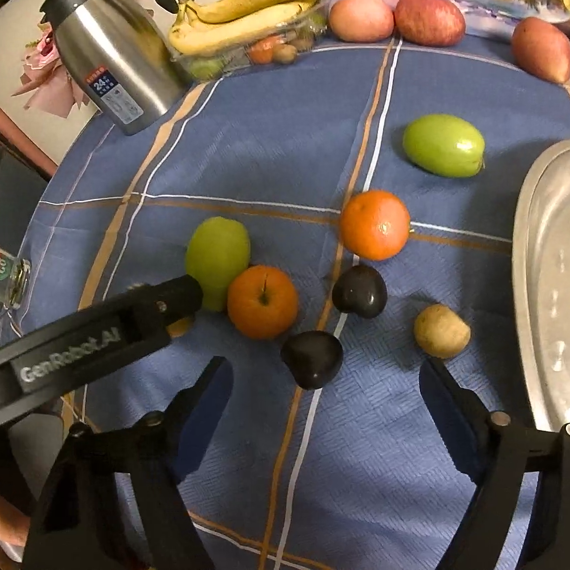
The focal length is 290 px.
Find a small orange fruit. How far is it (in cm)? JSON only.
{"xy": [375, 220], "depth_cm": 12.8}
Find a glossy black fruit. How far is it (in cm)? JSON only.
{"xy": [313, 354], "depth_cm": 12.4}
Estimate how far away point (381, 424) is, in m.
0.124
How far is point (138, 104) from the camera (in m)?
0.240
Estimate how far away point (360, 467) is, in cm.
11.8
